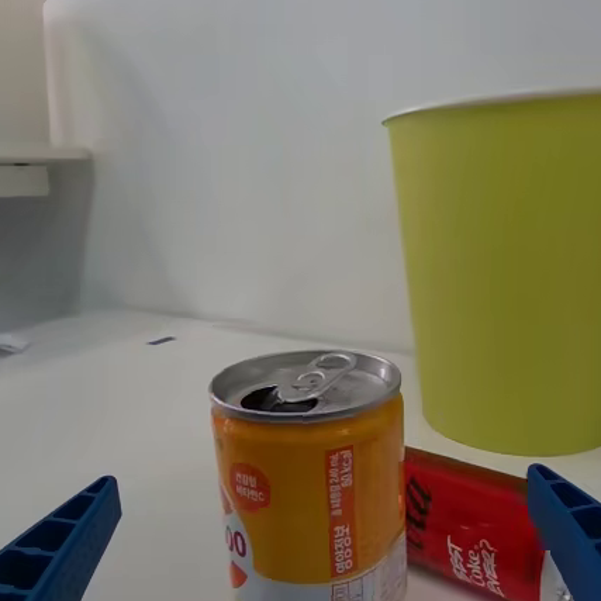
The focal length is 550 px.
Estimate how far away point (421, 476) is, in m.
0.254
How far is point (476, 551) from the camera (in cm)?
23.0
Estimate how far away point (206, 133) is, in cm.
69.7
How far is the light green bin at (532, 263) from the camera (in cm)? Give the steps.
Physical size ~ 22.5 cm
Edge pixels: (522, 99), (556, 454)
Size in the image = sqrt((556 - 522)**2 + (454 - 99)**2) = 357 px
Depth = focal length * physical size / size in the image = 550 * 22.5 / 357 = 34.7 cm
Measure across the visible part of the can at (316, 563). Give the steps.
Physical size ~ 4.9 cm
Edge pixels: (230, 566), (406, 561)
Size in the image = sqrt((406 - 230)**2 + (566 - 561)**2) = 176 px
